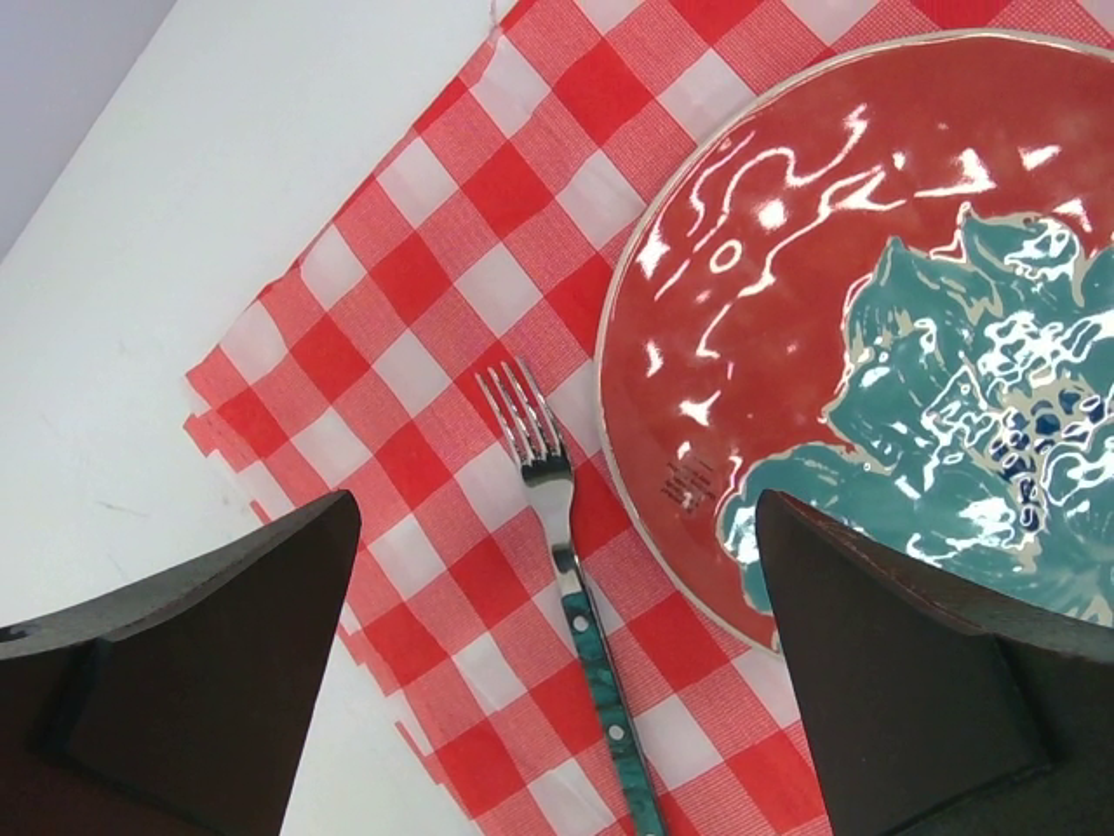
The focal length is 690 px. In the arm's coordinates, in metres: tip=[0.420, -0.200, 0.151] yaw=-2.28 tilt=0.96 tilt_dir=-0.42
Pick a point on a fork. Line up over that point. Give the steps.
Fork: pixel (528, 422)
Where the gripper would land: (672, 480)
Offset right in the image ≈ -0.066 m
Offset up in the image ≈ 0.023 m
Image right, in the arm's axes = (cos(yaw), sin(yaw)) = (cos(-2.28), sin(-2.28)) = (-0.651, -0.759)
Image up, in the arm's axes = (-sin(yaw), cos(yaw)) = (0.759, -0.651)
Move = offset right × image right + offset up × image up = -0.066 × (-0.651, -0.759) + 0.023 × (0.759, -0.651) = (0.060, 0.035) m
New position = tip + move = (0.420, -0.200) + (0.060, 0.035) = (0.480, -0.165) m
Distance to move = √(0.060² + 0.035²) = 0.069 m
Lined up before the move (within 0.02 m)? 0.069 ≥ 0.02, so no
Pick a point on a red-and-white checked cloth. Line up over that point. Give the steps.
Red-and-white checked cloth: pixel (470, 256)
Where the gripper would land: (672, 480)
Offset right in the image ≈ -0.091 m
Offset up in the image ≈ 0.095 m
Image right, in the arm's axes = (cos(yaw), sin(yaw)) = (cos(-2.28), sin(-2.28)) = (-0.651, -0.759)
Image up, in the arm's axes = (-sin(yaw), cos(yaw)) = (0.759, -0.651)
Move = offset right × image right + offset up × image up = -0.091 × (-0.651, -0.759) + 0.095 × (0.759, -0.651) = (0.131, 0.007) m
New position = tip + move = (0.420, -0.200) + (0.131, 0.007) = (0.551, -0.193) m
Distance to move = √(0.131² + 0.007²) = 0.131 m
Lined up before the move (within 0.02 m)? 0.131 ≥ 0.02, so no
